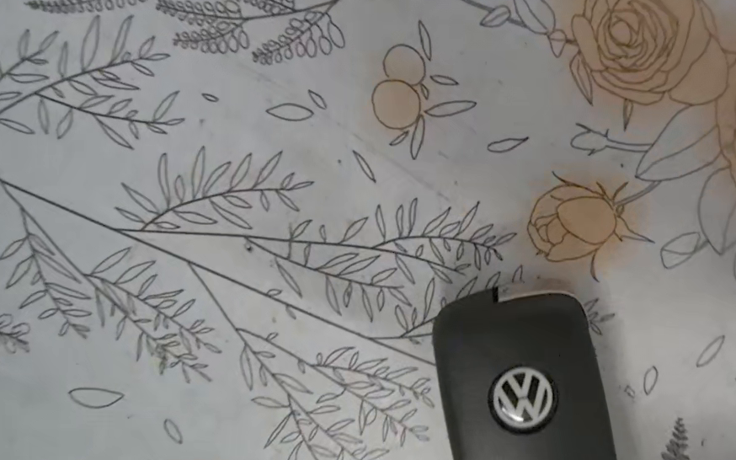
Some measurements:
What's the distance to the spot at (690, 379) from the camera position?
1) 118 millimetres
2) 55 millimetres

1

dist the spot at (301, 289) to the spot at (50, 318)?
1) 34 millimetres
2) 55 millimetres

2

For this image, determine the depth of the spot at (50, 318).
1) 210 millimetres
2) 149 millimetres
3) 76 millimetres
4) 106 millimetres

2

Work out how far the spot at (495, 383) is from the spot at (344, 37).
1) 72 millimetres
2) 114 millimetres

1

Figure out whether the spot at (301, 289) or the spot at (495, 383) is nearer the camera.
1) the spot at (301, 289)
2) the spot at (495, 383)

2

